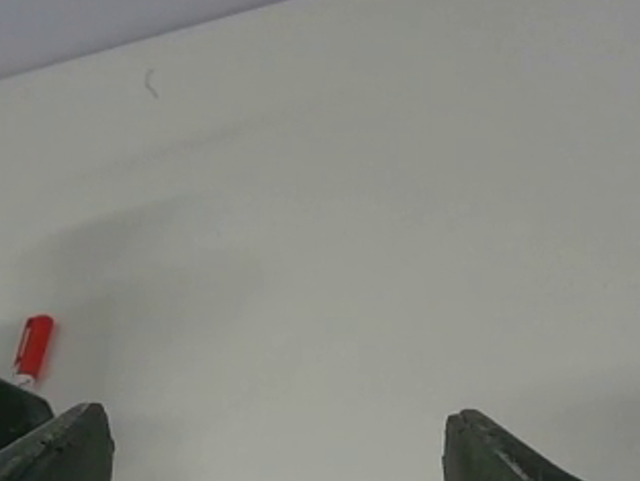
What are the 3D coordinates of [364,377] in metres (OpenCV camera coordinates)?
(0.022, 0.066, 0.385)

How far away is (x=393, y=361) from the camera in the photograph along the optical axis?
1.267 ft

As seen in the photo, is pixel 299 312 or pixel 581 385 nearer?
pixel 581 385

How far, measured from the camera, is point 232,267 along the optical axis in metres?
0.459

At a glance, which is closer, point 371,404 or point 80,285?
point 371,404

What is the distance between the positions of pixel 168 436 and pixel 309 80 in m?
0.257

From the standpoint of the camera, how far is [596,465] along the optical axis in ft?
1.063

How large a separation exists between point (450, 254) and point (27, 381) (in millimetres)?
244

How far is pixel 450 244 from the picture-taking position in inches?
16.54

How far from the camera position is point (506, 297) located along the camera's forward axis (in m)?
0.390

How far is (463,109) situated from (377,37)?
0.324 ft

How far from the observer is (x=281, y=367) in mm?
404

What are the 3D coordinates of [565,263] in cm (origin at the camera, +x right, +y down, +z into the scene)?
(11.8, 1.1, 39.1)

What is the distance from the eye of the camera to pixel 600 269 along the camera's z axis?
383 mm

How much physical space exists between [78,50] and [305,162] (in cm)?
26.0

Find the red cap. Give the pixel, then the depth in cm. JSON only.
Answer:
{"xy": [37, 344], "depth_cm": 45.8}

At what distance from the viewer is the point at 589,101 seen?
45.2 centimetres

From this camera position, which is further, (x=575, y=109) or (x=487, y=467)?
(x=575, y=109)
